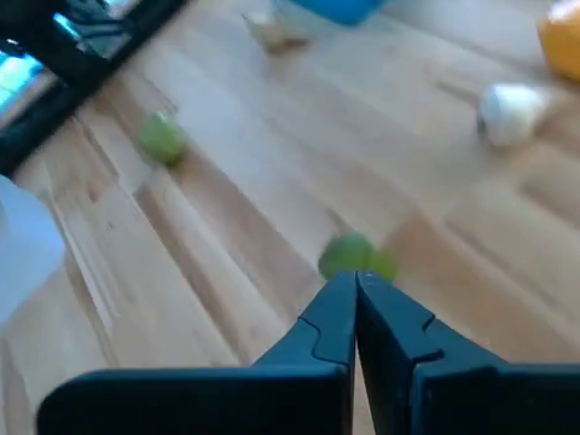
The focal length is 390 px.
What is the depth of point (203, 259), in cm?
34.3
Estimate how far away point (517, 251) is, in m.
0.250
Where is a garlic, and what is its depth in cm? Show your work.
Location: (517, 104)
Edge pixels: (522, 85), (522, 143)
Apparent size = 143 - 85 = 58 px
Real size ≈ 4.0 cm
Depth = focal length * real size / apparent size = 390 * 4.0 / 58 = 26.9 cm
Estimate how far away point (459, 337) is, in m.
0.067
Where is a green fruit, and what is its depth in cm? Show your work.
Location: (163, 140)
Edge pixels: (145, 121), (180, 158)
Apparent size = sqrt((180 - 145)^2 + (158 - 121)^2) = 51 px
Real size ≈ 5.1 cm
Depth = focal length * real size / apparent size = 390 * 5.1 / 51 = 39.0 cm
